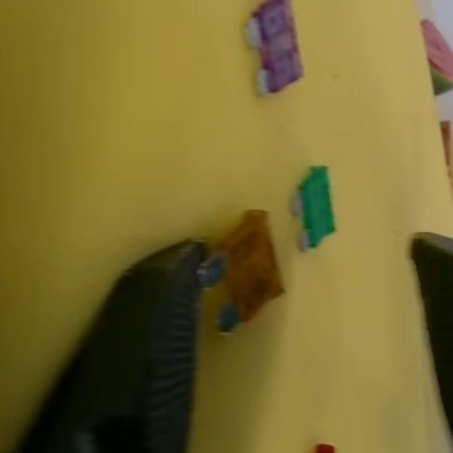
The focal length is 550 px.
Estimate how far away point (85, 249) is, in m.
0.07
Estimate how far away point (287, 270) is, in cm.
12.8
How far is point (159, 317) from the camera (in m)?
0.07
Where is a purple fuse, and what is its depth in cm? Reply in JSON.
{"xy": [270, 27], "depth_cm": 11.3}
